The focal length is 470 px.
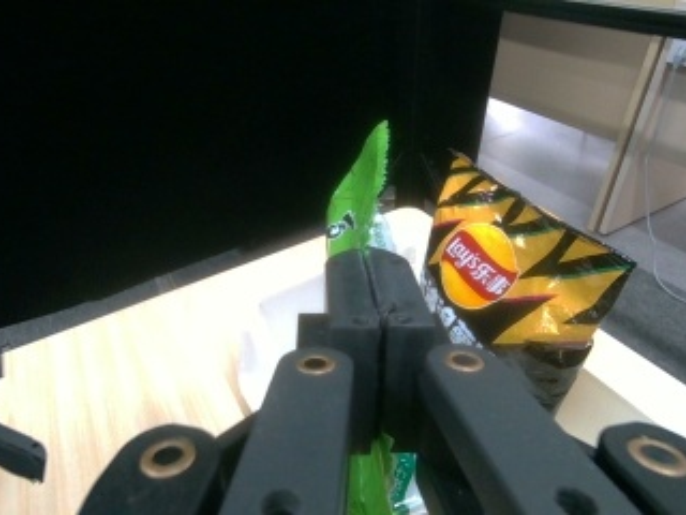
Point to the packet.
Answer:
[361,194]

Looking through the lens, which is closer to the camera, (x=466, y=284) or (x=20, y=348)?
(x=466, y=284)

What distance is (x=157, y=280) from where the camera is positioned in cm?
150.5

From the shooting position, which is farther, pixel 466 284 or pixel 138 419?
pixel 138 419

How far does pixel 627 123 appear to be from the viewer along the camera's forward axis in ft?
4.86

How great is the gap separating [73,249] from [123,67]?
508 millimetres

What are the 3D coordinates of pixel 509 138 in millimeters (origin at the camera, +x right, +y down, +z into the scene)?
(842, -606, 2411)

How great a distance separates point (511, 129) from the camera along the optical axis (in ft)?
8.17

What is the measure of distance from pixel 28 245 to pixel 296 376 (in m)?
1.37

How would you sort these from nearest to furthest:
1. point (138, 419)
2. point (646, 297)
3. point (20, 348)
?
point (138, 419), point (20, 348), point (646, 297)

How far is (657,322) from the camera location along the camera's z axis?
54.43 inches

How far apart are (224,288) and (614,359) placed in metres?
0.41

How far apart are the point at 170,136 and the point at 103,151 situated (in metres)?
0.17

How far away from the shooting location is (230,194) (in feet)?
4.59

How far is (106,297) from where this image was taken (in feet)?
4.50

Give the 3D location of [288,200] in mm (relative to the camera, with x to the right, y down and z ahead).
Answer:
(-179, -185, 1516)

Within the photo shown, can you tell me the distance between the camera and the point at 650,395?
0.42 m

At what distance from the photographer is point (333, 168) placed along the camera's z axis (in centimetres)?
152.5
